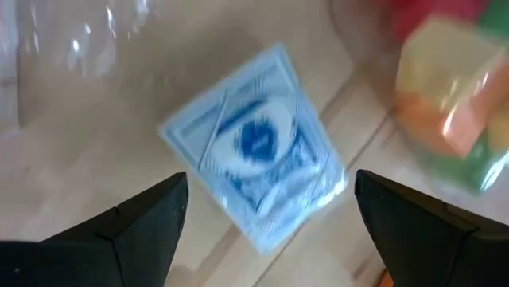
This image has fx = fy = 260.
Is the blue-backed card pack at pixel x=254, y=171 inside 1 inch of the manipulator's finger tips?
[A] No [B] Yes
[B]
